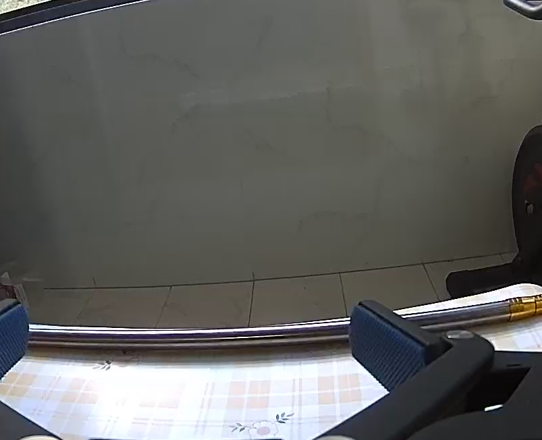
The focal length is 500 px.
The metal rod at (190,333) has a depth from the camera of 2.2ft.
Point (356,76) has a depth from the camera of 4.9ft.
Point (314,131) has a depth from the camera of 5.1ft.
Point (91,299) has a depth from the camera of 5.7ft.
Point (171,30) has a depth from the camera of 4.8ft.
